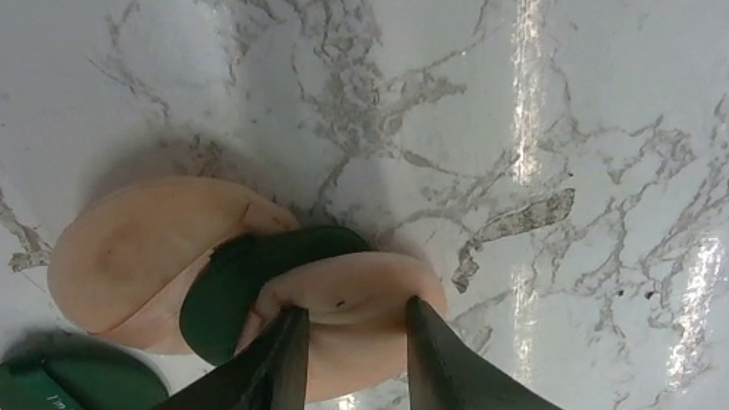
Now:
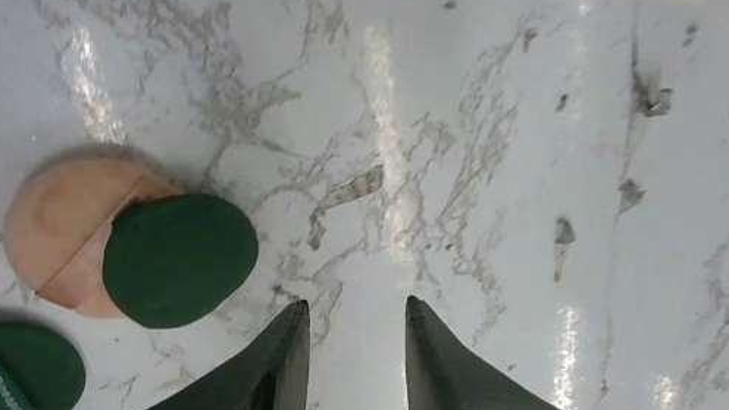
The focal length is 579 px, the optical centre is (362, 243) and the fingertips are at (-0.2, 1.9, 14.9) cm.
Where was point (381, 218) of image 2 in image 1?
[560, 255]
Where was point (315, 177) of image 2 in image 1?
[473, 201]
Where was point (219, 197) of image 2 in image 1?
[337, 223]
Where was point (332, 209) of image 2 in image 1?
[493, 242]
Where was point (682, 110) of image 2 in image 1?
out of view
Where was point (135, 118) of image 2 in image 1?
[224, 118]
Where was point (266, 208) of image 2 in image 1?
[399, 238]
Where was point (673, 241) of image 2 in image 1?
out of view
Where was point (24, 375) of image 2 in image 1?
[99, 406]
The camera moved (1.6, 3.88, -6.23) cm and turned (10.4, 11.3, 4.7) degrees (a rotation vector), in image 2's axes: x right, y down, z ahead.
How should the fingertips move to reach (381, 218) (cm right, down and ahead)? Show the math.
Match in image 1: (560, 255)
Lens distortion: small
Without the rotation = (560, 255) rotated by (-10.4, -11.3, -4.7) degrees = (446, 348)
Parallax in y = 348 - 218 = 130 px
Pixels from centre = 348 - 243 = 105 px
Depth = (focal length * move down - pixels from centre * move ahead) / parallax = (579 * 3.88 - 105 * (-6.23)) / 130 = (2246.52 - (-654.15)) / 130 = 2900.67 / 130 = 22.3 cm
Right of the camera = (x - centre x) * depth / focal length = (381 - 362) * 22.3 / 579 = 0.7 cm
Down from the camera = (y - centre y) * depth / focal length = (218 - 243) * 22.3 / 579 = -1.0 cm
From the fingertips = (right, down, depth) - fingertips = (0.7, -1.0, 22.3) - (-0.2, 1.9, 14.9) = (0.9, -2.9, 7.4) cm
Would the fingertips close on that exact spot? no
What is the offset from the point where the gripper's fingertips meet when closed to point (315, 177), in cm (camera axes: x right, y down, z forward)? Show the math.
Match in image 1: (473, 201)
Lens distortion: small
Without the rotation = (473, 201) rotated by (-10.4, -11.3, -4.7) degrees = (358, 302)
Parallax in y = 302 - 177 = 125 px
Pixels from centre = 302 - 243 = 59 px
Depth = (focal length * move down - pixels from centre * move ahead) / parallax = (579 * 3.88 - 59 * (-6.23)) / 125 = (2246.52 - (-367.57)) / 125 = 2614.09 / 125 = 20.9 cm
Right of the camera = (x - centre x) * depth / focal length = (315 - 362) * 20.9 / 579 = -1.7 cm
Down from the camera = (y - centre y) * depth / focal length = (177 - 243) * 20.9 / 579 = -2.4 cm
From the fingertips = (right, down, depth) - fingertips = (-1.7, -2.4, 20.9) - (-0.2, 1.9, 14.9) = (-1.5, -4.3, 6.0) cm
Would the fingertips close on that exact spot? no
